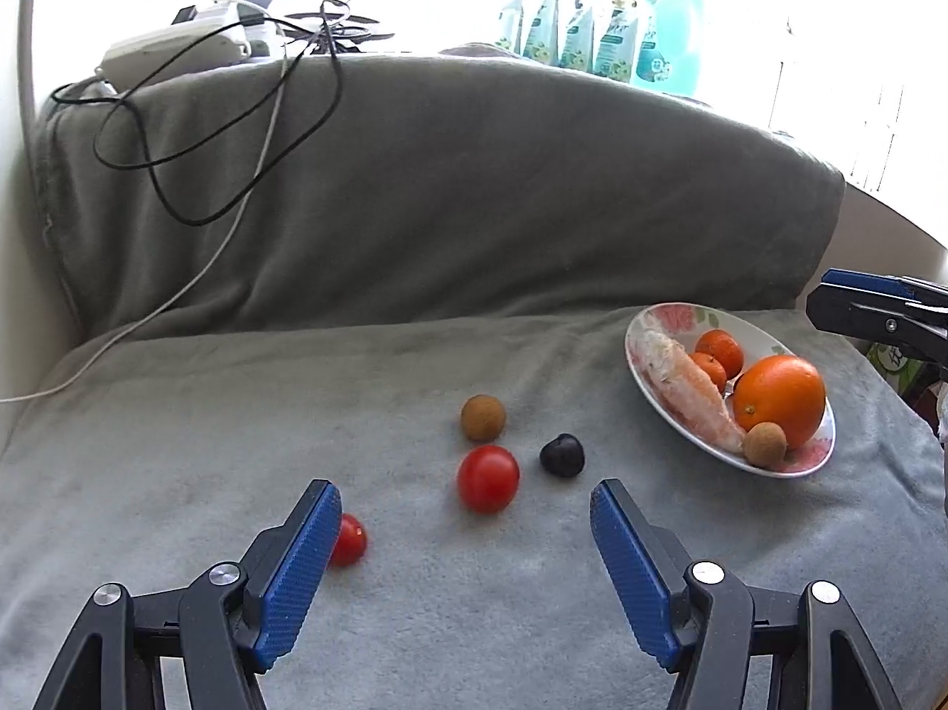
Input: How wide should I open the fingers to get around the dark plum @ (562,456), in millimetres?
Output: 25 mm
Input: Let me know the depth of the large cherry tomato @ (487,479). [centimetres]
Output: Estimated at 20 cm.
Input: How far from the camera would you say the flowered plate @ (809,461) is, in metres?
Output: Somewhere near 0.21 m.
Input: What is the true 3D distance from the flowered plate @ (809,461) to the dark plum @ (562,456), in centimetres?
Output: That's roughly 17 cm.
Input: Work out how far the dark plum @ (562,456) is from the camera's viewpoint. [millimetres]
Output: The depth is 226 mm.
